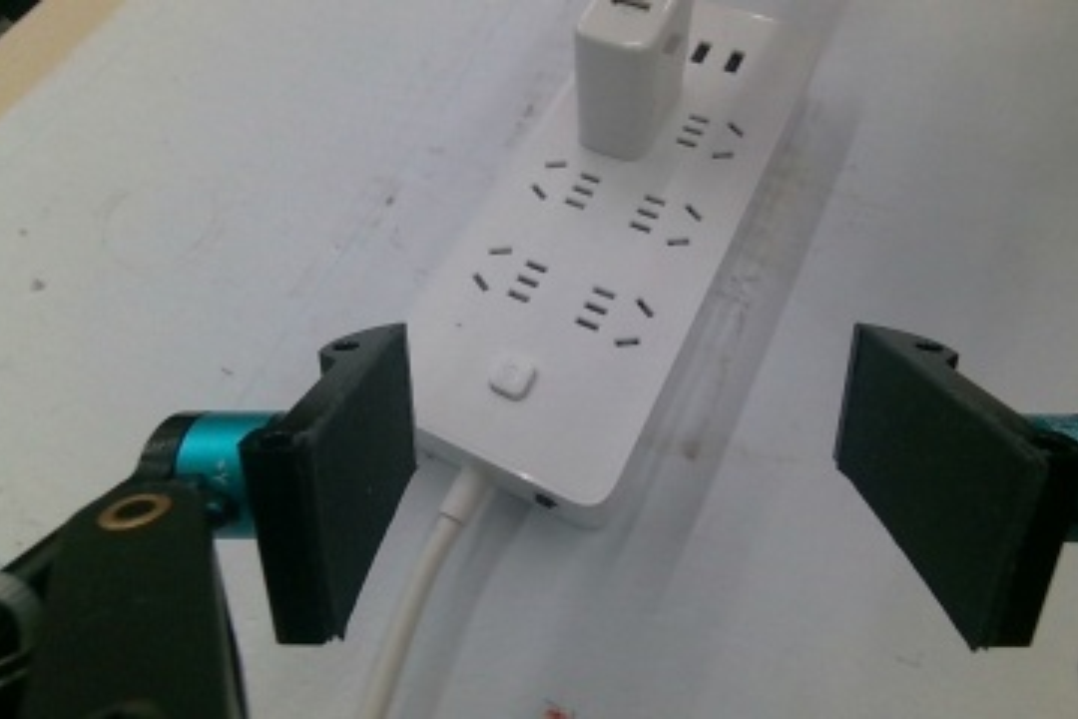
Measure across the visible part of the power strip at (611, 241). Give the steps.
Real span: about 8.3 cm
Edge pixels: (499, 189), (708, 287)
Span in the image = sqrt((708 - 499)^2 + (287 - 189)^2) = 231 px
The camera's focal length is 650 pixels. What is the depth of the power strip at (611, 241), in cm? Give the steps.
Depth = focal length * real span / span in the image = 650 * 8.3 / 231 = 23.4 cm
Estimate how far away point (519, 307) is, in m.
0.21
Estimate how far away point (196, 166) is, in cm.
29.1
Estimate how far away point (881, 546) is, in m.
0.20
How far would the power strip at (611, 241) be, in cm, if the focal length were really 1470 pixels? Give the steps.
Depth = focal length * real span / span in the image = 1470 * 8.3 / 231 = 52.8 cm
